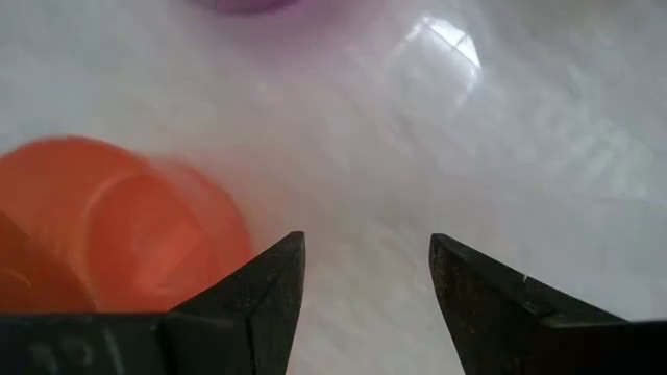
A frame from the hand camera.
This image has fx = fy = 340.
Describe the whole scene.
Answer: A pale, whitish surface with a bright reflection near the top fills most of the view. A rounded orange object, like a cup or bowl, is at the left and partly cut off, and a small part of a purple object shows at the top. Two dark gripper fingers reach in from the bottom, and the picture is somewhat blurry.
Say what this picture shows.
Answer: A close view past two black gripper fingers shows a smooth, rounded orange object that looks like a cup or bowl on a pale, shiny surface, with a bit of something purple at the top edge.
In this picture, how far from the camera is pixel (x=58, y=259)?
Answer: 18.2 cm
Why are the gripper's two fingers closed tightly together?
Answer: They aren't closed; there is a wide gap between them.
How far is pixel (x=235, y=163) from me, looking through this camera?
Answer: 16.6 cm
